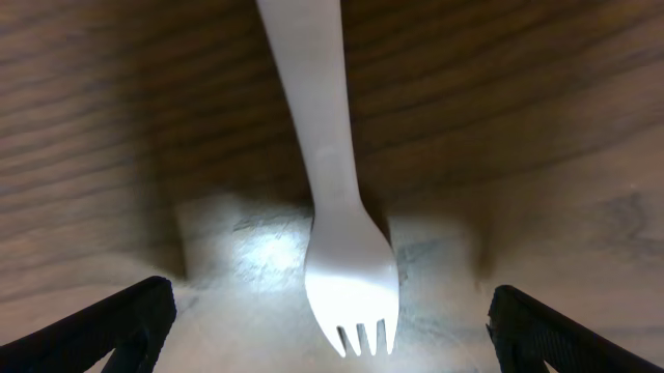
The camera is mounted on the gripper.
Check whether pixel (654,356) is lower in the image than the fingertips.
yes
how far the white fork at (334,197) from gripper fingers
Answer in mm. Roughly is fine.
32 mm
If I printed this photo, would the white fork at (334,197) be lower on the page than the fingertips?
no
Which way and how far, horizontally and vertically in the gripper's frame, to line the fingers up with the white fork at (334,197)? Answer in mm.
right 2 mm / up 31 mm
